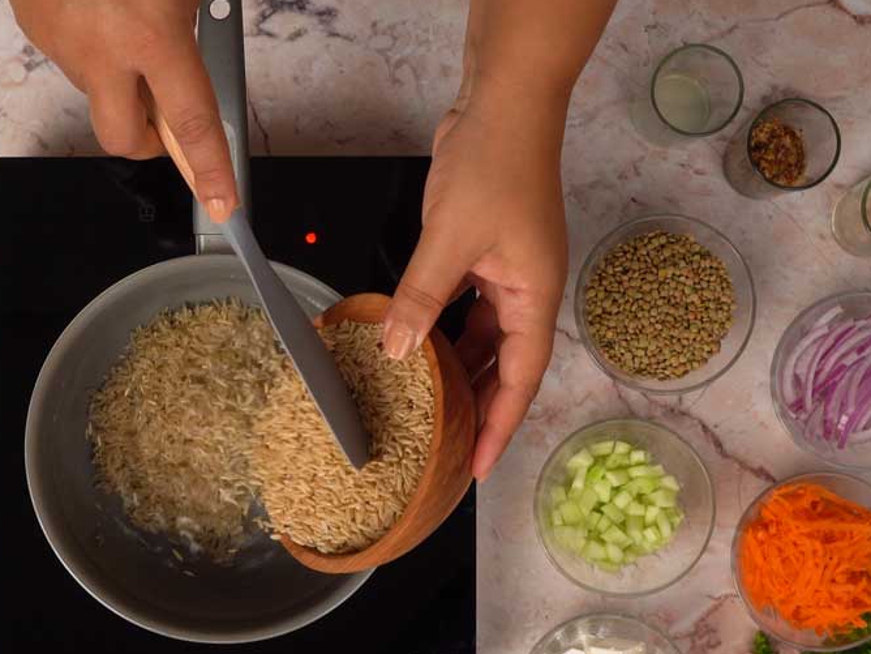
> With the gripper opened to 0.06 m, will the wooden bowl at x=438, y=460 fit between the fingers?
[a] No
[b] Yes
a
> How far away from the viewer does the wooden bowl at x=438, y=460 sit?
[a] 0.706 m
[b] 1.167 m
a
> Quick one: depth of the bowl of sliced red onion at x=862, y=380?
[a] 0.449 m
[b] 0.852 m
[c] 0.237 m
[d] 1.618 m
b
